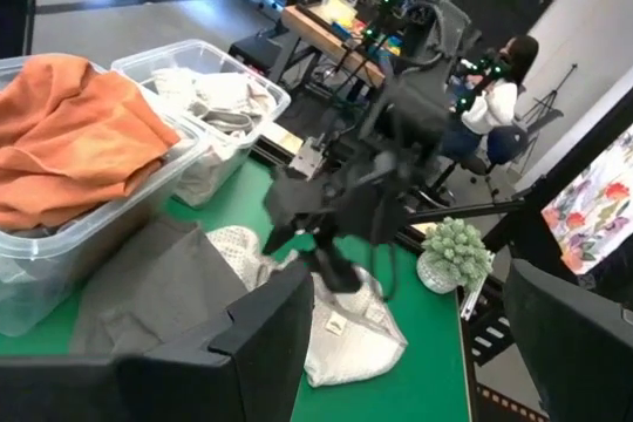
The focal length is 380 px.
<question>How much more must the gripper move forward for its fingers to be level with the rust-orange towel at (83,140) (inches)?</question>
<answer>9.9 in.</answer>
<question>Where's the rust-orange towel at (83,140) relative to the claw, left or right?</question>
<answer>Left.</answer>
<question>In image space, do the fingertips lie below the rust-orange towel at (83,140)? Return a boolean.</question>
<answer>True.</answer>
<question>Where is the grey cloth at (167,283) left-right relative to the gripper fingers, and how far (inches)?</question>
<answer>Left 10.3 in.</answer>
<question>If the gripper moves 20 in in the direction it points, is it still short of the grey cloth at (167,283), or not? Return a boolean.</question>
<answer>False</answer>
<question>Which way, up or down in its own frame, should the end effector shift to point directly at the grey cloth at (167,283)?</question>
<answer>Down.</answer>
